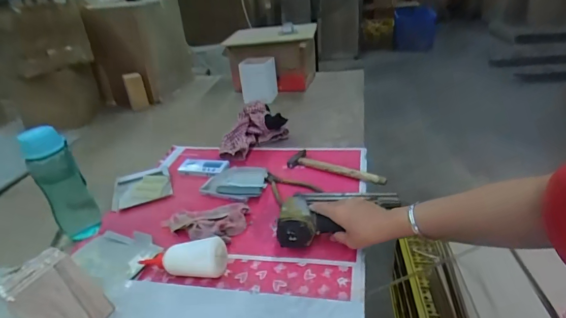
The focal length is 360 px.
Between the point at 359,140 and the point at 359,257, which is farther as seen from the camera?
the point at 359,140

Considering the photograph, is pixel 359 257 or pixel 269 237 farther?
pixel 269 237

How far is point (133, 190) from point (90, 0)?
912 millimetres

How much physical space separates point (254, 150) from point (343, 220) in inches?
18.53

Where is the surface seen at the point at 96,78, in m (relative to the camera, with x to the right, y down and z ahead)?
(-0.748, -0.321, 1.424)

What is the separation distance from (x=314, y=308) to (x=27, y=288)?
15.40 inches

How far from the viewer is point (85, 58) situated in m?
1.347

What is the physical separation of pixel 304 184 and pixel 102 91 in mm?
1088

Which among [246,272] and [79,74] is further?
[79,74]

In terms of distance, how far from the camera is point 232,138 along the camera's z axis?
3.347 feet

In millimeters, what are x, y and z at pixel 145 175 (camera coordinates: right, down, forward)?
(-351, 42, 904)

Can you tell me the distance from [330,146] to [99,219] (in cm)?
59.7

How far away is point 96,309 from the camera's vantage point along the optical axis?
20.55 inches

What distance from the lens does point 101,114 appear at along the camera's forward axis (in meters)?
1.319

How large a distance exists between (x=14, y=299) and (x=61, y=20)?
106.4 centimetres

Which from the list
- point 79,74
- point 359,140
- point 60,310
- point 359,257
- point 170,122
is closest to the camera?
point 60,310

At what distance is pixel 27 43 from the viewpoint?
3.998ft

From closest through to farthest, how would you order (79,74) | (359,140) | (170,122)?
1. (359,140)
2. (79,74)
3. (170,122)

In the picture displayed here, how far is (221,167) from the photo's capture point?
35.82 inches

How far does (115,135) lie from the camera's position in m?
1.340

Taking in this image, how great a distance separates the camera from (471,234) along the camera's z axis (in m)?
0.478

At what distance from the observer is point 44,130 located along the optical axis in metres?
0.647

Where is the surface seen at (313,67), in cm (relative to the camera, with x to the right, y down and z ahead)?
(13.6, -40.4, 157.3)
